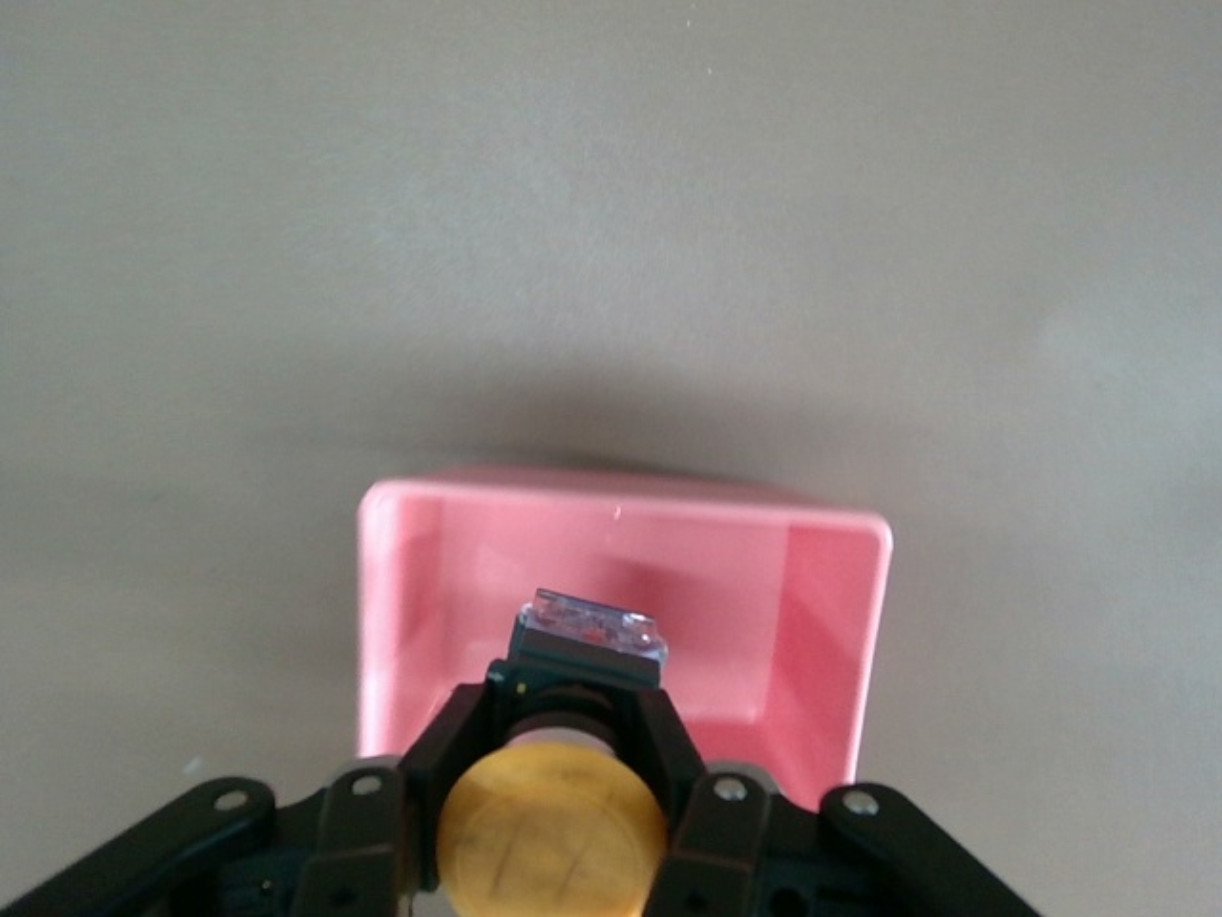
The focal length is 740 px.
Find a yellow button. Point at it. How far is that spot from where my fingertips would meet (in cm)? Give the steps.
Where the fingertips would meet: at (567, 730), depth ≈ 16.4 cm
Yellow button: at (548, 830), depth ≈ 11.1 cm
Ahead = object depth - fingertip depth = 11.1 - 16.4 = -5.3 cm
Right of the fingertips ≈ 0.1 cm
Down from the fingertips ≈ -0.4 cm
Straight-line distance = sqrt(ahead^2 + right^2 + down^2) = sqrt((-5.3)^2 + 0.1^2 + (-0.4)^2) = 5.3 cm
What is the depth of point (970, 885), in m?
0.094
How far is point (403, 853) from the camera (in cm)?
10.3
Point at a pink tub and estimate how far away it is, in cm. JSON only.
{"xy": [760, 583], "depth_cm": 27.3}
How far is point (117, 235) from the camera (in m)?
0.246
